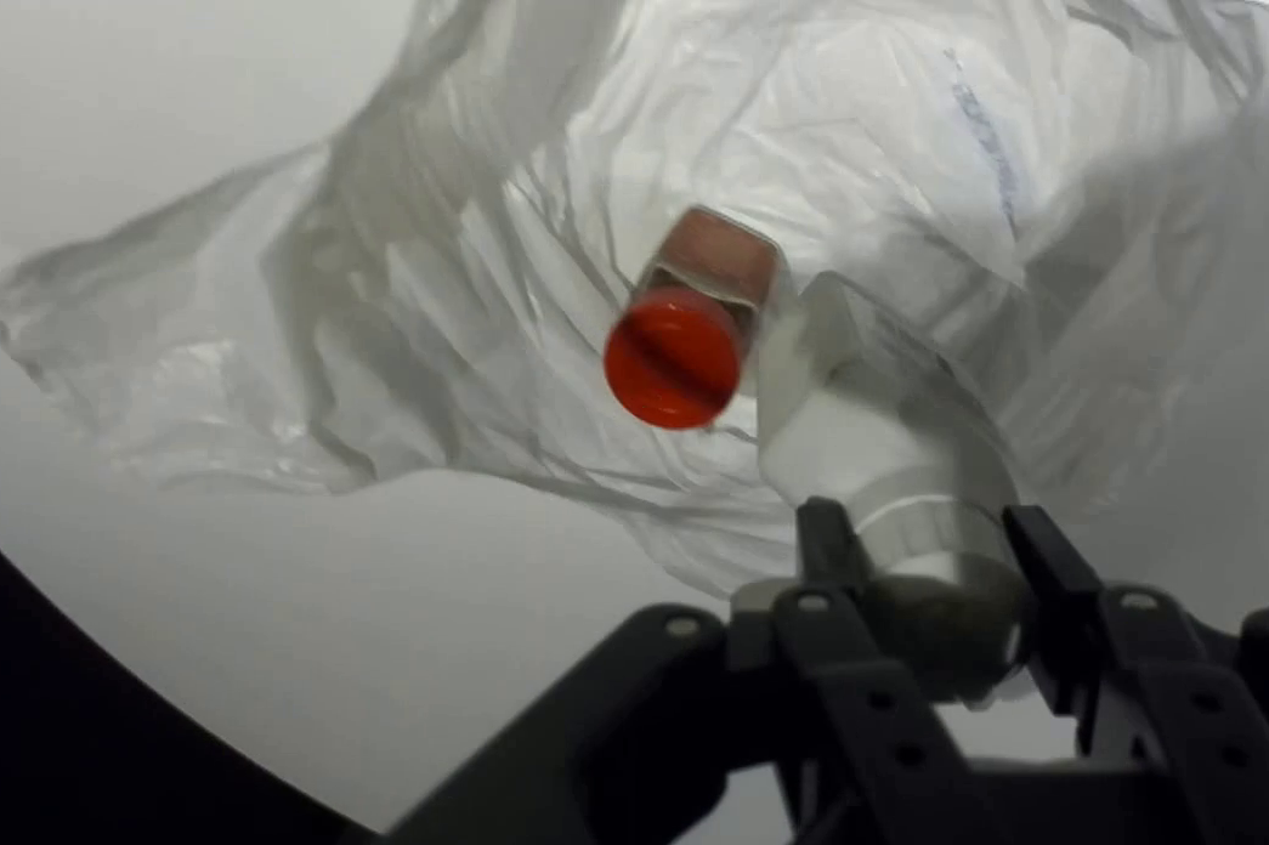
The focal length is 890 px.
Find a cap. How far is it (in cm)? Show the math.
Location: (675, 341)
Edges: (635, 416), (716, 302)
Span in pixels = sqrt((716 - 635)^2 + (416 - 302)^2) = 140 px
Actual span: about 4.5 cm
Distance from the camera = focal length * actual span / span in pixels = 890 * 4.5 / 140 = 28.6 cm
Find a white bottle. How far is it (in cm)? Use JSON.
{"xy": [881, 441], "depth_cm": 16.5}
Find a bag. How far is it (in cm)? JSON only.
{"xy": [1047, 162], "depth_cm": 33.2}
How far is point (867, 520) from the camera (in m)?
0.16
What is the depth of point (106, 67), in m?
0.36
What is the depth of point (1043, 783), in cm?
9.3
